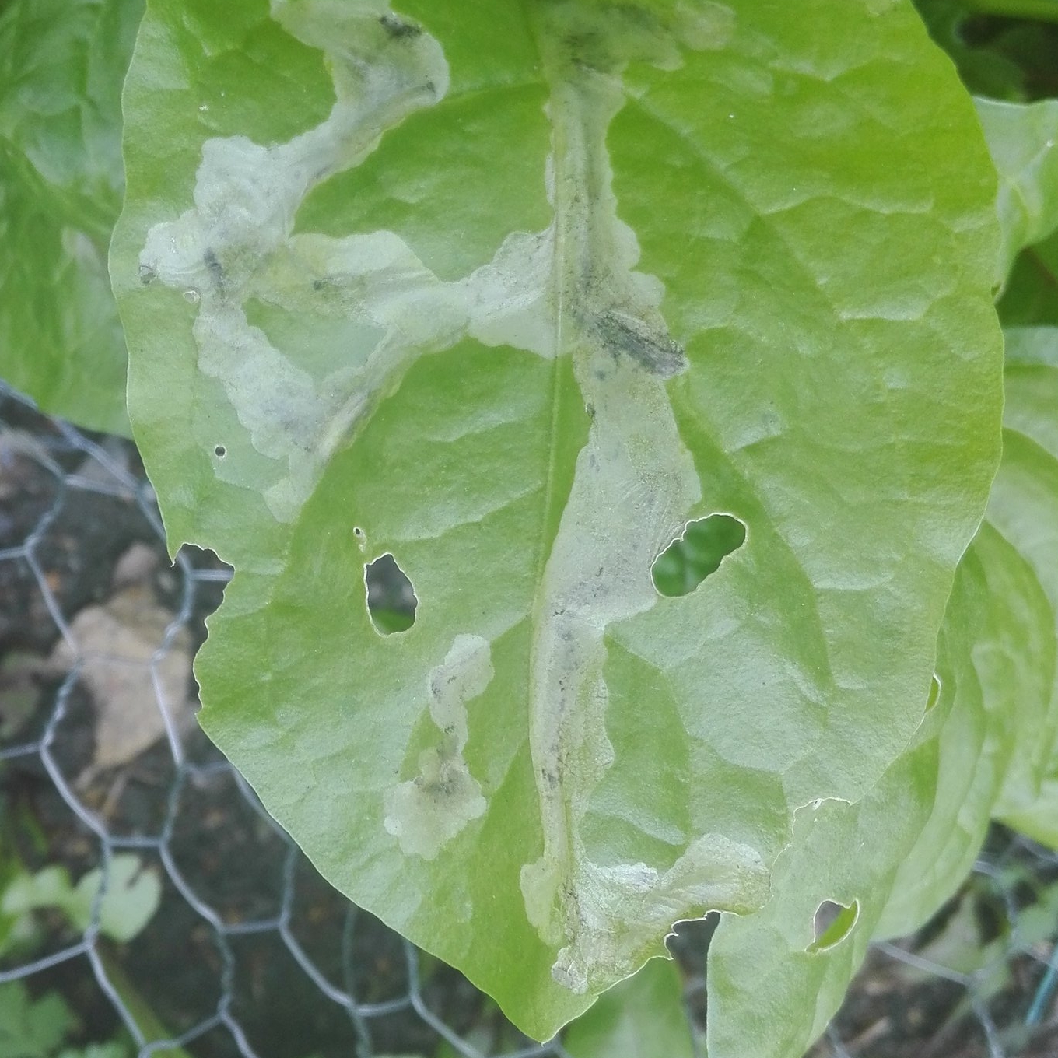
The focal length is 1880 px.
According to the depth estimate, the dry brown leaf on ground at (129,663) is 34 cm from the camera.
